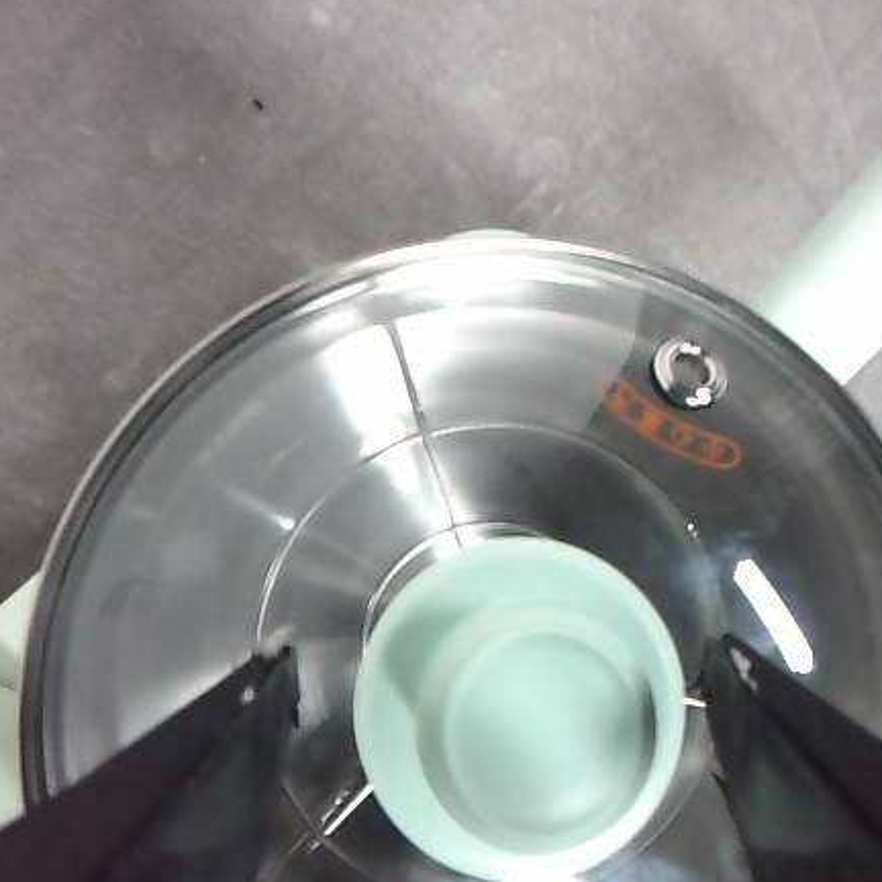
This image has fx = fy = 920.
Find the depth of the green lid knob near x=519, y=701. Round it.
approximately 4 inches
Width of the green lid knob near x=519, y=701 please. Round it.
approximately 2 inches
